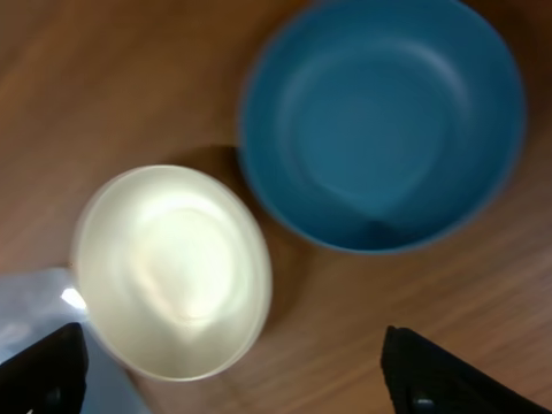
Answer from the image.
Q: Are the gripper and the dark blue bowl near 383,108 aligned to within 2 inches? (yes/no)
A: no
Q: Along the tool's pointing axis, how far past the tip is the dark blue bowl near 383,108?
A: Approximately 10.2 inches.
